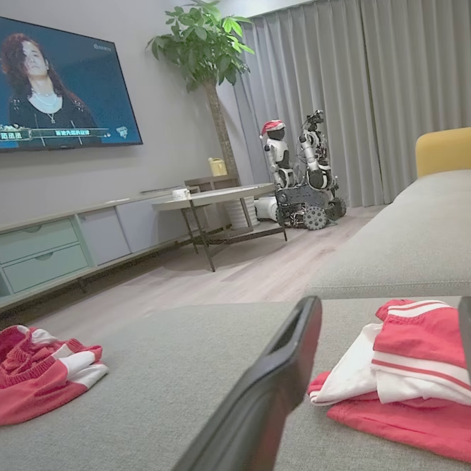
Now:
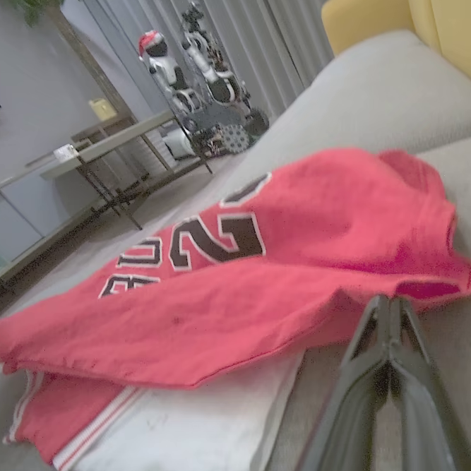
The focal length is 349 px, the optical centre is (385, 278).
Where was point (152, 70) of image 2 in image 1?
[266, 148]
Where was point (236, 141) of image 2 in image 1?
[314, 220]
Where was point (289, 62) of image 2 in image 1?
[377, 170]
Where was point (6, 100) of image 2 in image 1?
[147, 140]
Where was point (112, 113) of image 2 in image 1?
[224, 172]
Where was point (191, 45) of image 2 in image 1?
[306, 140]
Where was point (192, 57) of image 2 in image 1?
[303, 149]
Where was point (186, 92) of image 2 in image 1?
[286, 170]
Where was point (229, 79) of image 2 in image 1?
[326, 171]
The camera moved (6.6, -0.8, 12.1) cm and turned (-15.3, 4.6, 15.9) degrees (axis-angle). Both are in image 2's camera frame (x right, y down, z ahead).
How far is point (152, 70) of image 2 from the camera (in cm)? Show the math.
In image 1: (266, 148)
Lens distortion: too large to triangulate
Depth by eye ≈ 295.2 cm
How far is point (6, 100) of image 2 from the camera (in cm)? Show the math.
In image 1: (147, 140)
Lens distortion: too large to triangulate
Depth by eye ≈ 213.7 cm
